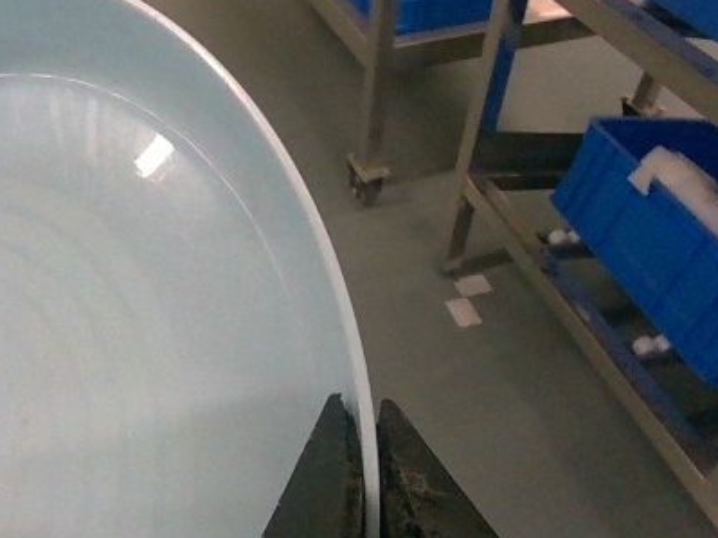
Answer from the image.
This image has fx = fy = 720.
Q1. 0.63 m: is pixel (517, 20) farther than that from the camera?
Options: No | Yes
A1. Yes

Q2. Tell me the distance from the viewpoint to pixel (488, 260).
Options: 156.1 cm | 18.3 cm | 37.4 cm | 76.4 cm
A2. 156.1 cm

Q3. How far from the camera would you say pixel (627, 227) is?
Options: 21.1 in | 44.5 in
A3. 44.5 in

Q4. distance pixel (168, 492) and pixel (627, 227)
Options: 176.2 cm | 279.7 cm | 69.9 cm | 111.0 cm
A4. 111.0 cm

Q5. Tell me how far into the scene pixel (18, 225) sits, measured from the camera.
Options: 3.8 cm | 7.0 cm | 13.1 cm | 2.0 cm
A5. 13.1 cm

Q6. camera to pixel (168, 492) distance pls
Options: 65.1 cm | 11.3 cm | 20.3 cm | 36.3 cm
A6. 11.3 cm

